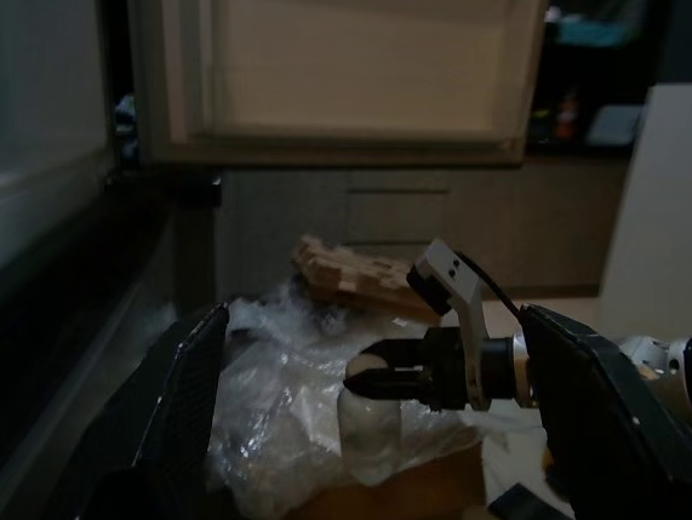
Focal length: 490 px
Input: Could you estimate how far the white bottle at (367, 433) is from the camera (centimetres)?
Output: 44.2 cm
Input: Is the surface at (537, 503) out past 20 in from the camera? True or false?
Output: true
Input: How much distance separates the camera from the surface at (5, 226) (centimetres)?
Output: 29.6 cm
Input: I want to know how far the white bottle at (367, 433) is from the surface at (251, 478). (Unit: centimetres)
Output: 42.9 cm
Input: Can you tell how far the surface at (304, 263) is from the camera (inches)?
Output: 41.2 in
